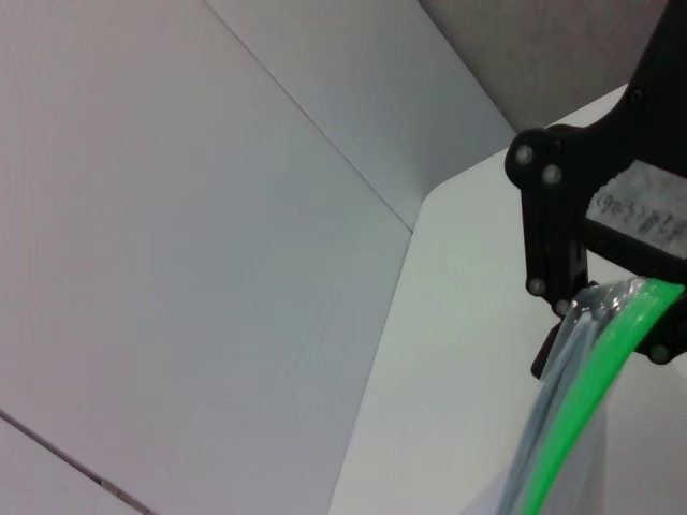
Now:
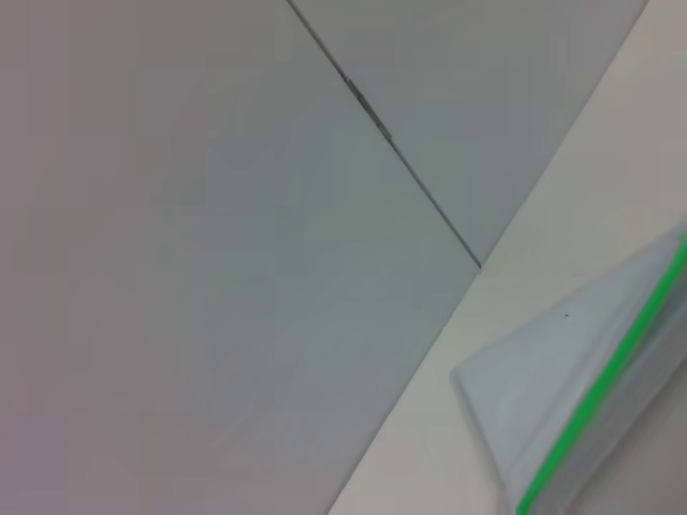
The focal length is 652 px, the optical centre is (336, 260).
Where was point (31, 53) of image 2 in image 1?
out of view
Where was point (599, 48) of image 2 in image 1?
[363, 335]
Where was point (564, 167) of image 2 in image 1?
[354, 471]
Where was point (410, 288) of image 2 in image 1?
out of view
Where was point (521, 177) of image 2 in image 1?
[315, 495]
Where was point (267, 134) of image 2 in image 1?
out of view
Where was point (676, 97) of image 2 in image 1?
[432, 386]
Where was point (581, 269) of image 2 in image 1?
out of view
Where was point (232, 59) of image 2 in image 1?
out of view
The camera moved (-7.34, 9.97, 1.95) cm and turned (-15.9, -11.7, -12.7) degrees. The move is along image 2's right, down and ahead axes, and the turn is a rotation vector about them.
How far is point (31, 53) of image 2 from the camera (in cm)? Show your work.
In image 1: out of view, so can't triangulate
Estimated depth: about 28.7 cm
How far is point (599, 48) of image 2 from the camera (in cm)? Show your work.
In image 1: (363, 335)
Lens distortion: small
Without the rotation = (363, 335) rotated by (15.9, 11.7, 12.7) degrees = (502, 173)
Disparity in y = 173 - 48 = 125 px
Pixels from centre = 173 - 260 = -87 px
Depth = (focal length * move down - pixels from centre * move ahead) / disparity = (652 * 9.97 - (-87) * 1.95) / 125 = (6500.44 - (-169.65)) / 125 = 6670.09 / 125 = 53.4 cm
